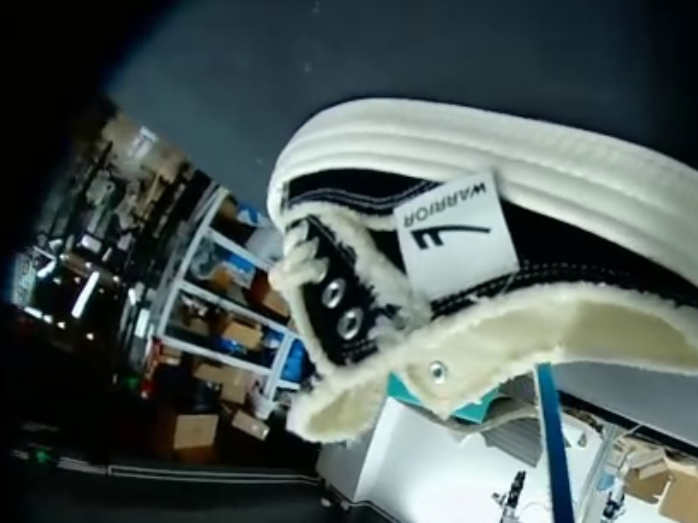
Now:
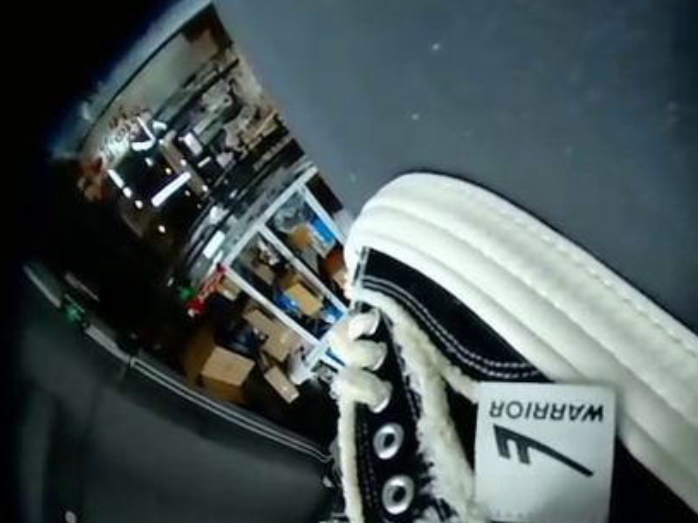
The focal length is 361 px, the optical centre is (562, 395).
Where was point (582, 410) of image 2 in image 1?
[469, 190]
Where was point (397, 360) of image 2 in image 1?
[328, 238]
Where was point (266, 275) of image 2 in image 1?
[200, 327]
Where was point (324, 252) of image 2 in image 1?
[248, 283]
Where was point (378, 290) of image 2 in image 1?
[302, 201]
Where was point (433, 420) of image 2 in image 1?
[366, 257]
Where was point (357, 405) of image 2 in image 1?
[302, 286]
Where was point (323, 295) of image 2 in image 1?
[260, 324]
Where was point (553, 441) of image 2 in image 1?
[455, 220]
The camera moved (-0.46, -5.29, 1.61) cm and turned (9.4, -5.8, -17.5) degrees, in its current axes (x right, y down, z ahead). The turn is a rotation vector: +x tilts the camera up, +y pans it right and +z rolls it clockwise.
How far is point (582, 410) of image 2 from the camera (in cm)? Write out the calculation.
Same point in image 1: (469, 190)
Lens distortion: too large to triangulate
Depth ≈ 8.7 cm
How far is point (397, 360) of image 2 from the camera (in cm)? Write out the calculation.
Same point in image 1: (328, 238)
Lens distortion: too large to triangulate
Depth ≈ 11.2 cm
